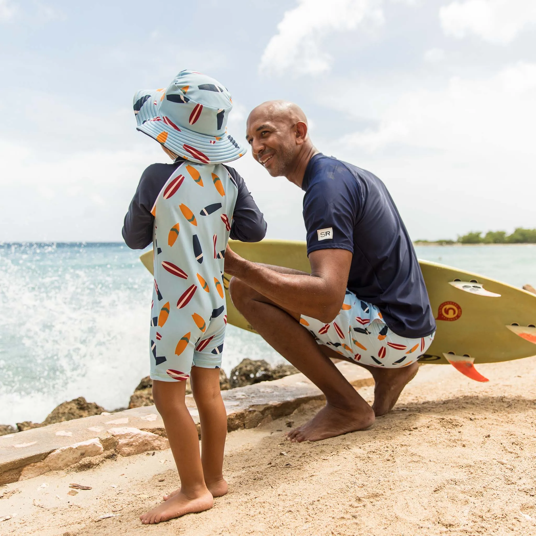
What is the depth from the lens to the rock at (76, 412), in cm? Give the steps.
Edges: (42, 422), (104, 409)
Real size parallel to the image plane: about 39.3 cm
Size in the image = sqrt((104 - 42)^2 + (422 - 409)^2) = 63 px
Focal length: about 480 px
Distance = focal length * real size / size in the image = 480 * 39.3 / 63 = 299.4 cm
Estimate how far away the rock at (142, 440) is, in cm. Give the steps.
Edges: (115, 449), (168, 440)
Real size parallel to the image plane: about 24.1 cm
Size in the image = sqrt((168 - 115)^2 + (449 - 440)^2) = 54 px
Distance = focal length * real size / size in the image = 480 * 24.1 / 54 = 214.2 cm
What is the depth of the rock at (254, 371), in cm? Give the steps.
Edges: (229, 379), (272, 369)
Real size parallel to the image plane: about 36.0 cm
Size in the image = sqrt((272 - 229)^2 + (379 - 369)^2) = 44 px
Distance = focal length * real size / size in the image = 480 * 36.0 / 44 = 392.7 cm
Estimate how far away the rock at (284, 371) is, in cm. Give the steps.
Edges: (274, 379), (299, 371)
Real size parallel to the image plane: about 22.1 cm
Size in the image = sqrt((299 - 274)^2 + (379 - 371)^2) = 26 px
Distance = focal length * real size / size in the image = 480 * 22.1 / 26 = 408.0 cm
